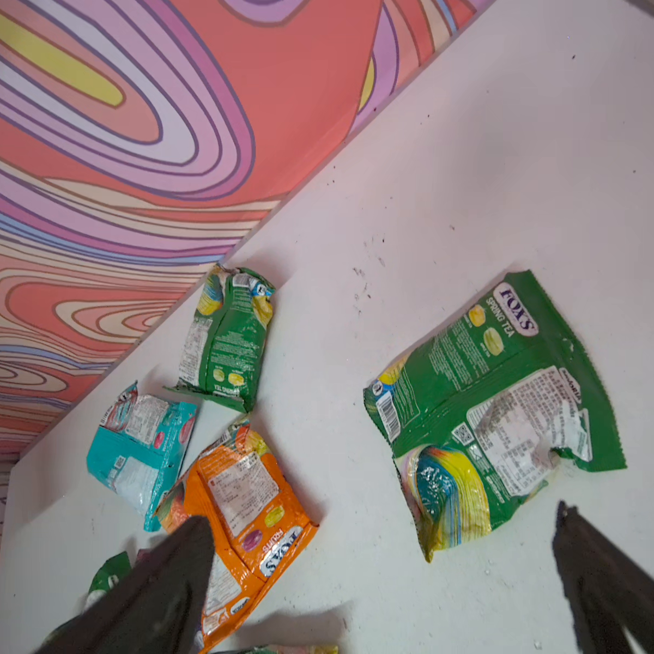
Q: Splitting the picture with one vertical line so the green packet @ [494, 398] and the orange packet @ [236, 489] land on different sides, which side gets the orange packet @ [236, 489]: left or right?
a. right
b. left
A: b
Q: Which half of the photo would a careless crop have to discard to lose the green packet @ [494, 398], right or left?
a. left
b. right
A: b
